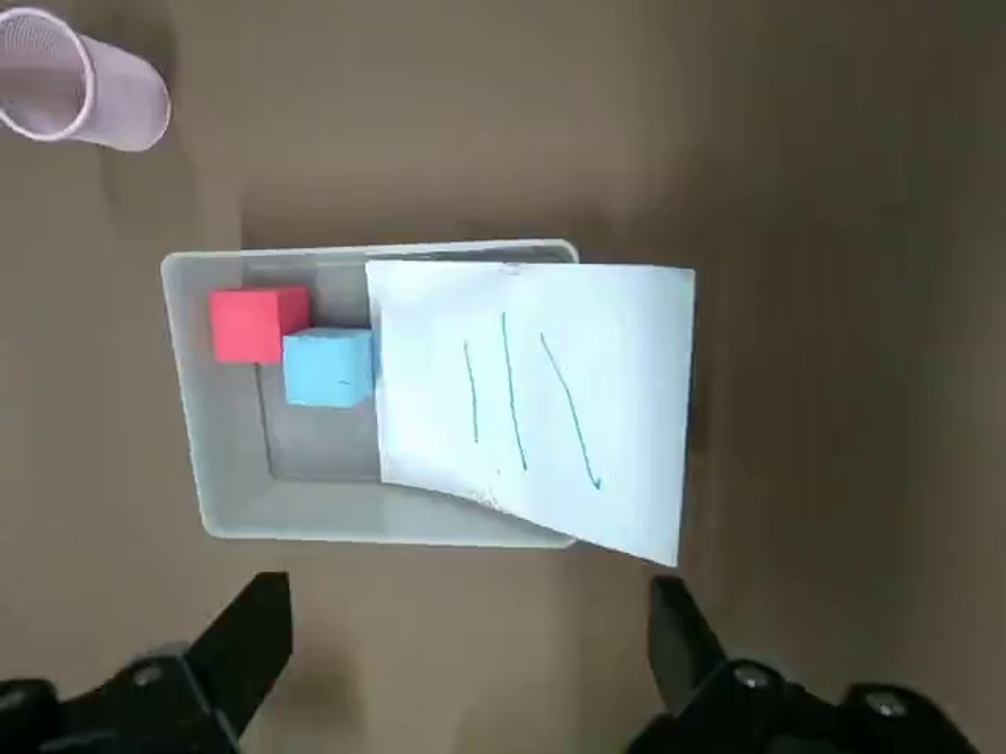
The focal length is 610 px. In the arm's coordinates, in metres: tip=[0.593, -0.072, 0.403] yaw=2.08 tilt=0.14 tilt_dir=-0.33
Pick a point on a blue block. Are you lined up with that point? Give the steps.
Blue block: pixel (326, 360)
Spot straight below the gripper: (545, 361)
Gap right in the picture ≈ -0.186 m
Gap up in the picture ≈ -0.007 m
Picture right, in the arm's axes = (cos(yaw), sin(yaw)) = (cos(2.08), sin(2.08)) = (-0.487, 0.873)
Picture up, in the arm's axes = (-sin(yaw), cos(yaw)) = (-0.873, -0.487)
Move = gap right × picture right + gap up × picture up = -0.186 × (-0.487, 0.873) + (-0.007) × (-0.873, -0.487) = (0.097, -0.159) m
Target = tip + move = (0.593, -0.072) + (0.097, -0.159) = (0.690, -0.231) m
Length of the move = √(0.097² + (-0.159)²) = 0.186 m
Lined up (within 0.02 m)? 0.186 ≥ 0.02, so no
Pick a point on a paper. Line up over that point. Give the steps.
Paper: pixel (532, 391)
Spot straight below the gripper: (545, 361)
Gap right in the picture ≈ -0.011 m
Gap up in the picture ≈ -0.027 m
Picture right, in the arm's axes = (cos(yaw), sin(yaw)) = (cos(2.08), sin(2.08)) = (-0.487, 0.873)
Picture up, in the arm's axes = (-sin(yaw), cos(yaw)) = (-0.873, -0.487)
Move = gap right × picture right + gap up × picture up = -0.011 × (-0.487, 0.873) + (-0.027) × (-0.873, -0.487) = (0.029, 0.004) m
Target = tip + move = (0.593, -0.072) + (0.029, 0.004) = (0.622, -0.068) m
Length of the move = √(0.029² + 0.004²) = 0.029 m
Lined up before moving (within 0.02 m)? 0.029 ≥ 0.02, so no
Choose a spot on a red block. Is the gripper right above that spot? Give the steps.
Red block: pixel (249, 318)
Spot straight below the gripper: (545, 361)
Gap right in the picture ≈ -0.251 m
Gap up in the picture ≈ 0.029 m
Picture right, in the arm's axes = (cos(yaw), sin(yaw)) = (cos(2.08), sin(2.08)) = (-0.487, 0.873)
Picture up, in the arm's axes = (-sin(yaw), cos(yaw)) = (-0.873, -0.487)
Move = gap right × picture right + gap up × picture up = -0.251 × (-0.487, 0.873) + 0.029 × (-0.873, -0.487) = (0.097, -0.233) m
Target = tip + move = (0.593, -0.072) + (0.097, -0.233) = (0.690, -0.305) m
Length of the move = √(0.097² + (-0.233)²) = 0.252 m
Lined up (within 0.02 m)? 0.252 ≥ 0.02, so no
